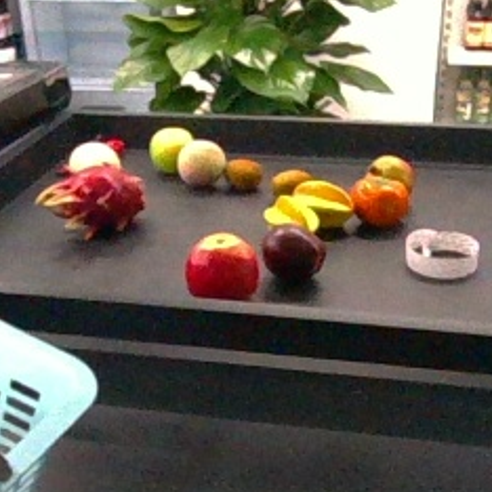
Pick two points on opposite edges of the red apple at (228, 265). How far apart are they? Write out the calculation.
True size ≈ 9.1 cm
Edge pixels: (186, 265), (257, 265)
Size in the image = 257 - 186 = 71 px
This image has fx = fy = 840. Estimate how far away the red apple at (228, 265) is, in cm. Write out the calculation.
Distance = focal length · true size / size in the image = 840 · 9.1 / 71 = 107.7 cm
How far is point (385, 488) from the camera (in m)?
0.771
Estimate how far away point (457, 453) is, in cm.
81.4
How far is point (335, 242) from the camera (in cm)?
123.7
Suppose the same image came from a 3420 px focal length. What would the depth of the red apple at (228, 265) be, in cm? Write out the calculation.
Distance = focal length · true size / size in the image = 3420 · 9.1 / 71 = 438.3 cm
